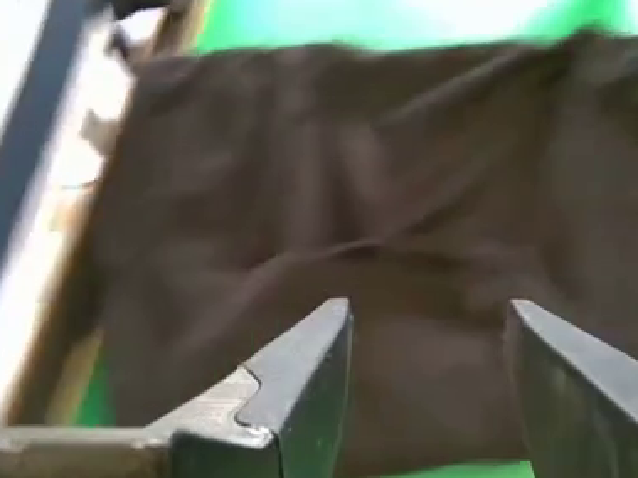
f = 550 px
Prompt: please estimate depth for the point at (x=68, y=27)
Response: ~35 centimetres.

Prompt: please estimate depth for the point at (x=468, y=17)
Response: ~41 centimetres.

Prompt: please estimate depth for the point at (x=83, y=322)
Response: ~34 centimetres.

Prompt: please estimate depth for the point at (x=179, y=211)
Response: ~35 centimetres.

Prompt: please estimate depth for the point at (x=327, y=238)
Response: ~34 centimetres.

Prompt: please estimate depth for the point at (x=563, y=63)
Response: ~36 centimetres.

